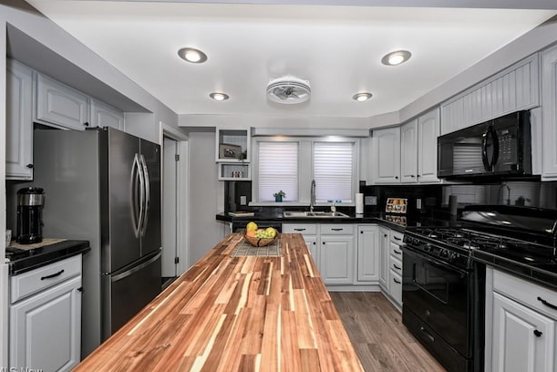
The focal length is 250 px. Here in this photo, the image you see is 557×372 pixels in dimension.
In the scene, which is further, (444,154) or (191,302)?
(444,154)

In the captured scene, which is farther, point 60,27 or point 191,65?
point 191,65

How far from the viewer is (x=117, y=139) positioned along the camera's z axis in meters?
2.05

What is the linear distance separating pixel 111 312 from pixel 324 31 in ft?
8.47

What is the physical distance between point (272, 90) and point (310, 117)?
1642 millimetres

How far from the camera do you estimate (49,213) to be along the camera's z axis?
1918 millimetres

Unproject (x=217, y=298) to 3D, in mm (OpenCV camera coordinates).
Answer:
(-248, 460, 1030)

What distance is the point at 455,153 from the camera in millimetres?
2280

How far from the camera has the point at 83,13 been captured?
5.11 feet

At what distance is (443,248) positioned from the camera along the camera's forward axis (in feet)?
6.09

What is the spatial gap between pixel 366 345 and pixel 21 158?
2.98 m

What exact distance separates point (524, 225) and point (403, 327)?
1379mm

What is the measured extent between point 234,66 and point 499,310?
8.33 feet

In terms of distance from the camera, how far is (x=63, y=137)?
1.90m

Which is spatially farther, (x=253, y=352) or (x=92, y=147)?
(x=92, y=147)

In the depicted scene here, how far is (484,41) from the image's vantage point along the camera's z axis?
1.75 metres

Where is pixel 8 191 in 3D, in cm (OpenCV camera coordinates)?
(-193, 4, 185)

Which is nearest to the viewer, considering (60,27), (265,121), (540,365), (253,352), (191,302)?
(253,352)

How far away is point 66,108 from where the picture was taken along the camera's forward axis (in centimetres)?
208

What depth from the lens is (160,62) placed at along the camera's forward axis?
2125 millimetres

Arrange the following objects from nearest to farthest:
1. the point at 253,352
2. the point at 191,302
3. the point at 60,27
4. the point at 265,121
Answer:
the point at 253,352 → the point at 191,302 → the point at 60,27 → the point at 265,121

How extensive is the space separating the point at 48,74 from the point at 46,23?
459 mm

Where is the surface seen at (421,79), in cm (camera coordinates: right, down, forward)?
(136, -101, 238)
